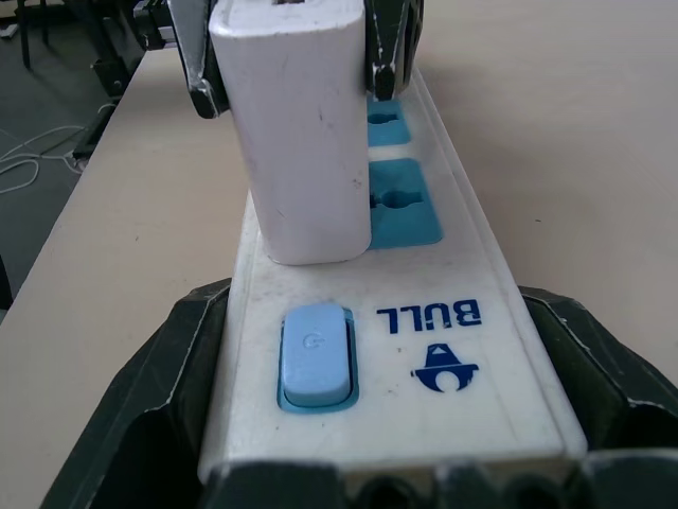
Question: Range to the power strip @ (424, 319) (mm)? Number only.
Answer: 73

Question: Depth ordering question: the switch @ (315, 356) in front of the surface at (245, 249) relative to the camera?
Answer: Yes

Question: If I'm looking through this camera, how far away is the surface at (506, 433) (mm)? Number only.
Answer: 60

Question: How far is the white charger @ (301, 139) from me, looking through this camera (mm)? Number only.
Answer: 69

